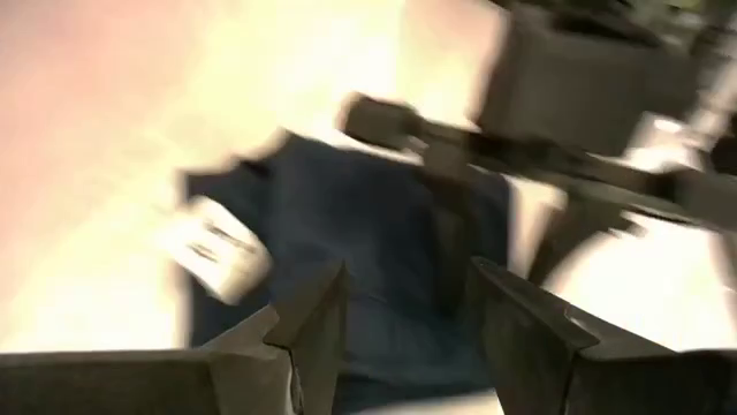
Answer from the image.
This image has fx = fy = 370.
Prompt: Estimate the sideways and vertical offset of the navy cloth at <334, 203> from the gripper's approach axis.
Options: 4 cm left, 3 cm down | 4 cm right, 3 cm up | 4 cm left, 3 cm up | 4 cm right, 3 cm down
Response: 4 cm left, 3 cm down

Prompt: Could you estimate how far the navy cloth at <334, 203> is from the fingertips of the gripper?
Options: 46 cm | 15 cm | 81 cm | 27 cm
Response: 15 cm

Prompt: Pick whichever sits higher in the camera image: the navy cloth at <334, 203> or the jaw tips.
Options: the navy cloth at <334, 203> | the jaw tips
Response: the navy cloth at <334, 203>

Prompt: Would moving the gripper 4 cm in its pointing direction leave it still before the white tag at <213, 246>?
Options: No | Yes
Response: Yes

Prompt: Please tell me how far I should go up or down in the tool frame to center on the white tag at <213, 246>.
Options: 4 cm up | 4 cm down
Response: 4 cm down

